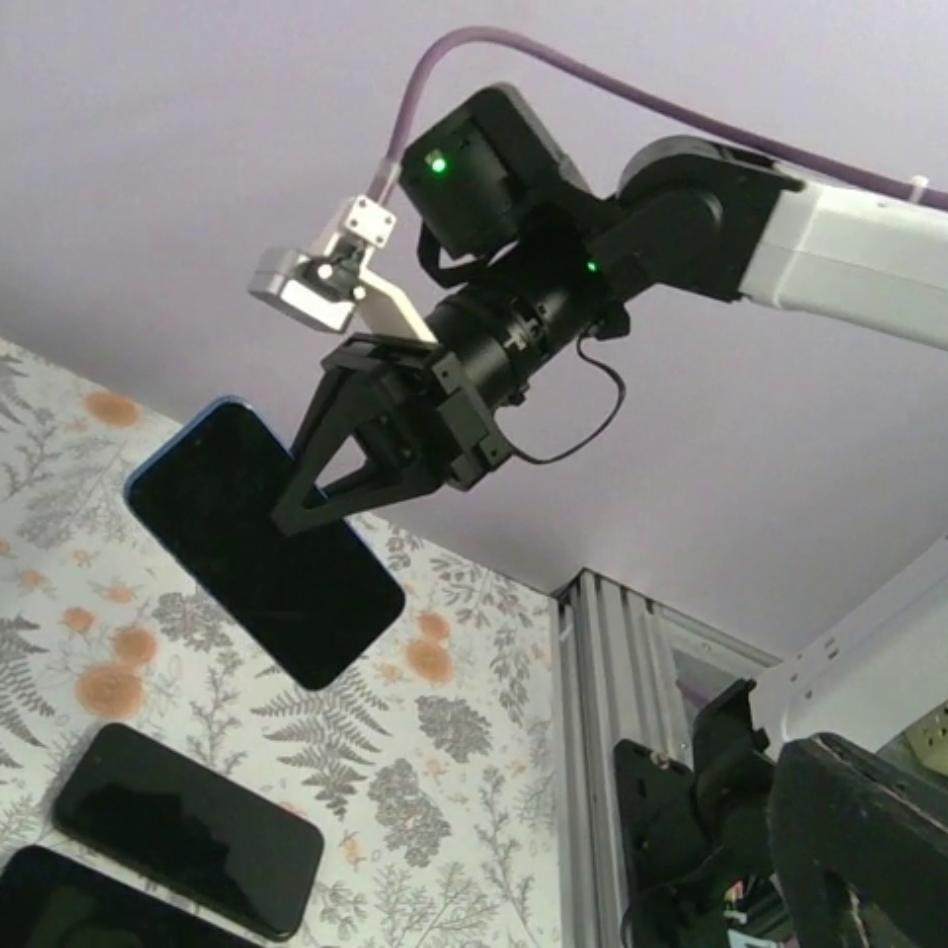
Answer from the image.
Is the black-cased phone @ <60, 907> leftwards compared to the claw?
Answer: yes
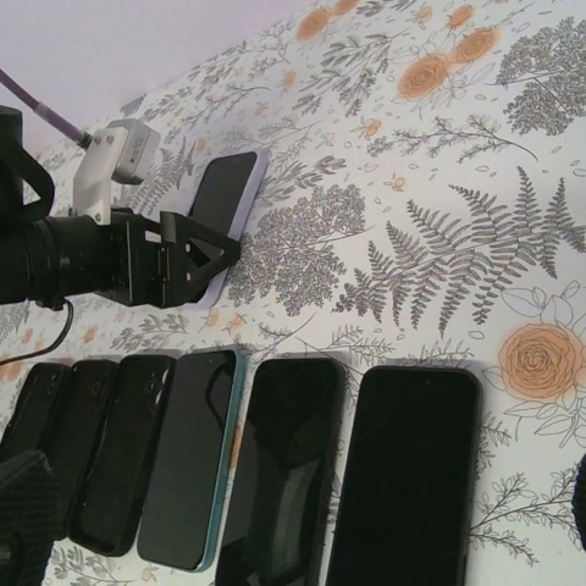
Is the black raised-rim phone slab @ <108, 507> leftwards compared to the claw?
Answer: yes
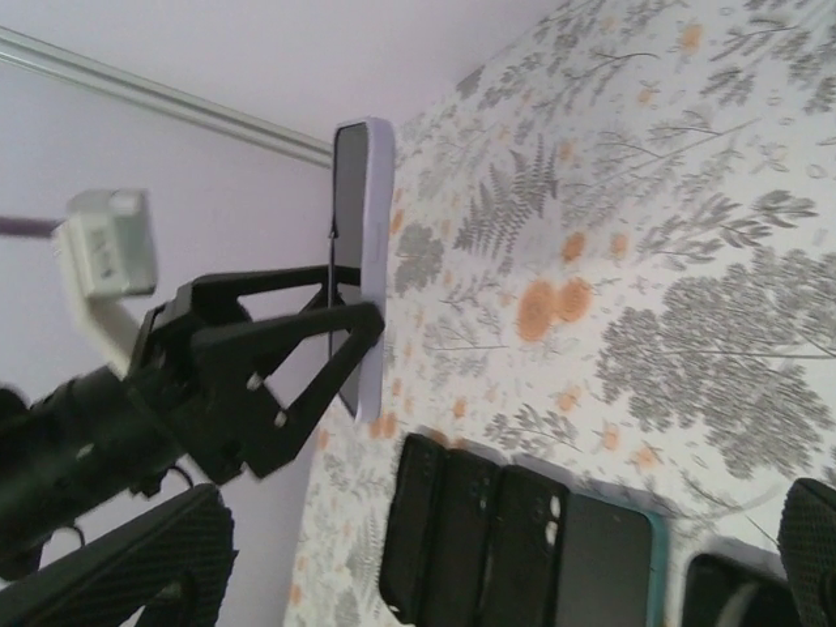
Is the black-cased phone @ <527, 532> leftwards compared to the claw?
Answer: no
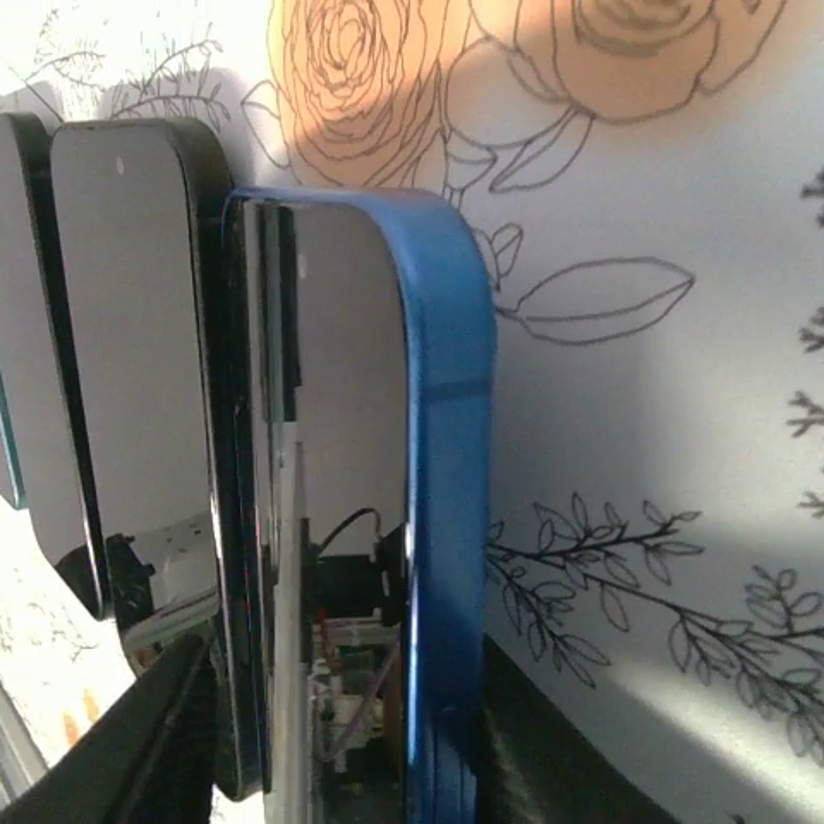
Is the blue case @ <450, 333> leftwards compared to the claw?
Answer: no
